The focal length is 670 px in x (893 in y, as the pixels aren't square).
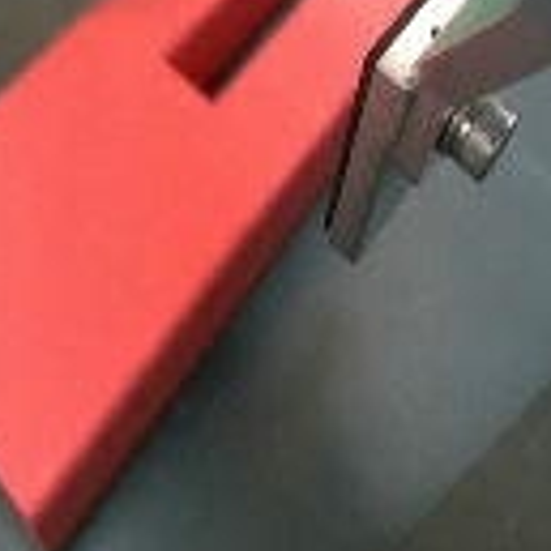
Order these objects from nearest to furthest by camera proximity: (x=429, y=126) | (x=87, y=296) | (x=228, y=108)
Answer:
(x=429, y=126), (x=87, y=296), (x=228, y=108)

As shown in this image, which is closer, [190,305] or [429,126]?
[429,126]

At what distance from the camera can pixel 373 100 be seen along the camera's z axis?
0.110 m

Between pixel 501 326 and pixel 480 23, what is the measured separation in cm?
8.4

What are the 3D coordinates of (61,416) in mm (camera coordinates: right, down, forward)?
(-39, 20, 121)

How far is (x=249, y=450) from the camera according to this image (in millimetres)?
149

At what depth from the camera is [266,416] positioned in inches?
6.01

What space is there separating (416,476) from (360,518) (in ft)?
0.047

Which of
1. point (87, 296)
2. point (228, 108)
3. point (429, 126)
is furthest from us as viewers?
point (228, 108)

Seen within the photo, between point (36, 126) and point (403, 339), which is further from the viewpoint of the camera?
point (403, 339)

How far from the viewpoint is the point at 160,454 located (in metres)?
0.147

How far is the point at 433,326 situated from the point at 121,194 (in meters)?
0.077

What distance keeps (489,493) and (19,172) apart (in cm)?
10.6

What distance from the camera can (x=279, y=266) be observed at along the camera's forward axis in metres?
0.167

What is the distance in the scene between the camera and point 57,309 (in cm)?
12.9

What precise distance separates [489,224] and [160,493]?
0.317 ft

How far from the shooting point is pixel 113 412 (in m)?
0.124

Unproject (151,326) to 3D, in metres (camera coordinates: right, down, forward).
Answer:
(-0.024, 0.007, 0.130)

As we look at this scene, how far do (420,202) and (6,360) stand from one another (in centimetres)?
10.7

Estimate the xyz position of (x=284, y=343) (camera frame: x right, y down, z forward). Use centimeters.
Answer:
(0.1, 1.2, 16.0)

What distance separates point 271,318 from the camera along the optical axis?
6.37 inches

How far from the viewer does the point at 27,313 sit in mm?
128

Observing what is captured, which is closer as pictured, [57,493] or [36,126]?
[57,493]
